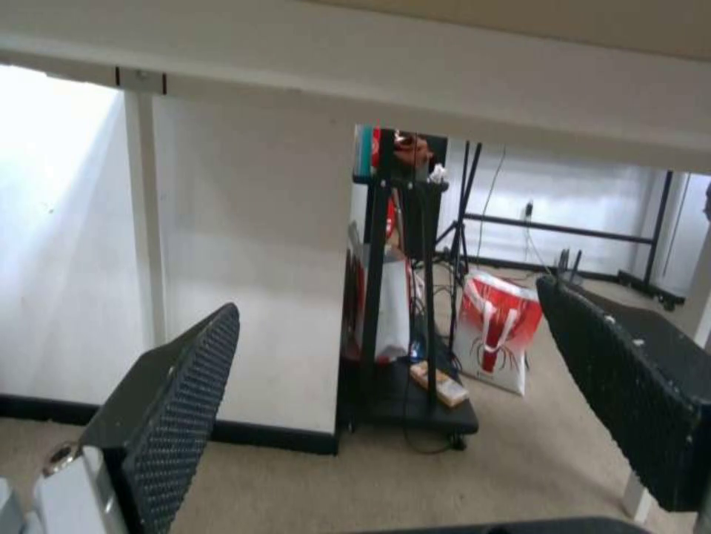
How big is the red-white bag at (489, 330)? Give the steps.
Real span ≈ 26.3 cm
Edge pixels: (457, 323), (530, 339)
Span in the image = sqrt((530 - 457)^2 + (339 - 323)^2) = 75 px
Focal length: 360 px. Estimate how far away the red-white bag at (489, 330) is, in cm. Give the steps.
Depth = focal length * real span / span in the image = 360 * 26.3 / 75 = 126.2 cm
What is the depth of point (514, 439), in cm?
112.6
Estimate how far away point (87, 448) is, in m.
0.07
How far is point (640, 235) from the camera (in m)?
2.93
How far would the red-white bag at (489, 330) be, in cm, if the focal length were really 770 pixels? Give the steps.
Depth = focal length * real span / span in the image = 770 * 26.3 / 75 = 270.0 cm
